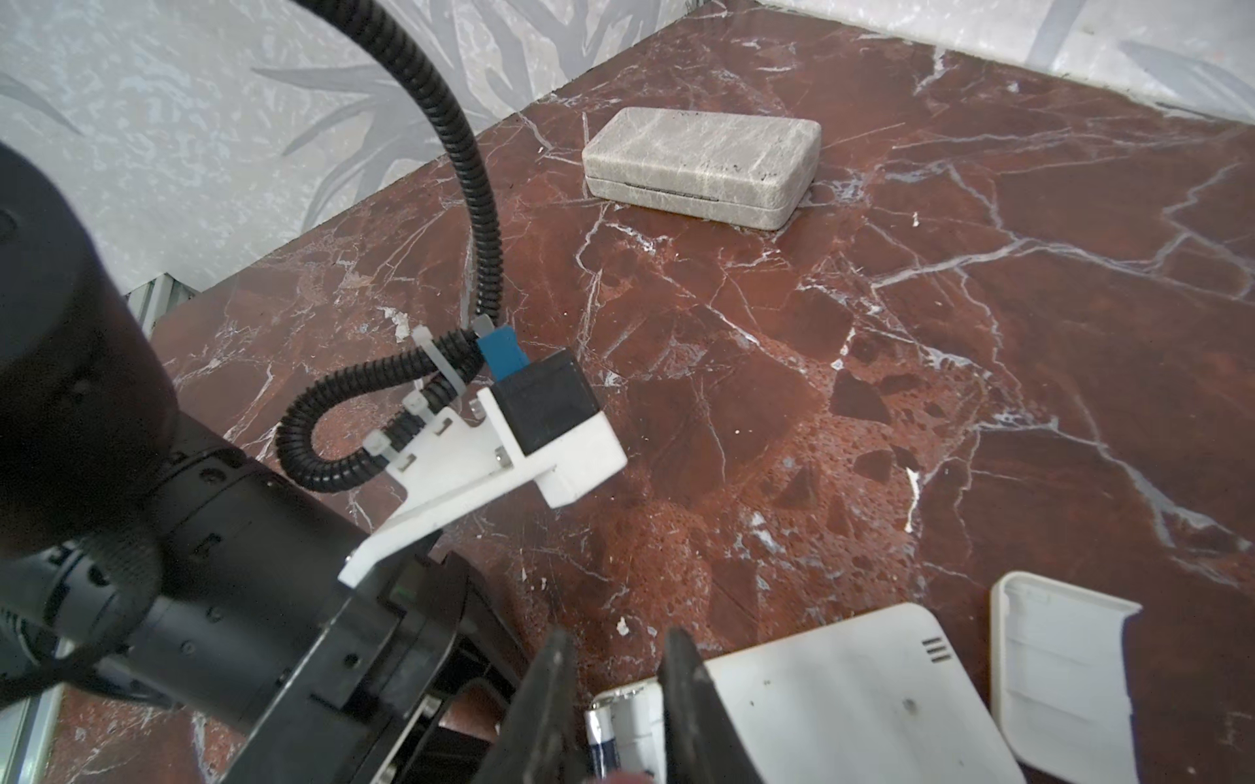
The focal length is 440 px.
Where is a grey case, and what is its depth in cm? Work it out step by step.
Pixel: (703, 164)
Edges: (583, 153), (813, 177)
Apparent size = √((813 − 583)² + (177 − 153)²) = 231 px
Physical size ≈ 16.4 cm
Distance from the camera = focal length × physical size / apparent size = 440 × 16.4 / 231 = 31.2 cm
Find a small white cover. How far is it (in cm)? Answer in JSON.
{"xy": [1061, 695], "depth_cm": 14.2}
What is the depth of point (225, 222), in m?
0.499
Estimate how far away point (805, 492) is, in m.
0.198
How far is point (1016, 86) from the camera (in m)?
0.303
